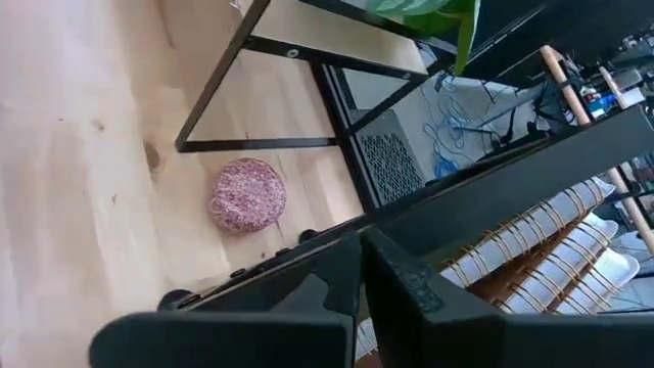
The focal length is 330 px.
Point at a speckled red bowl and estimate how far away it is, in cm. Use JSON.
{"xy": [248, 190], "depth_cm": 27.3}
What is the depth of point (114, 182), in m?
0.251
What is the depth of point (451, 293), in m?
0.065
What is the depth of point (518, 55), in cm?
271.0
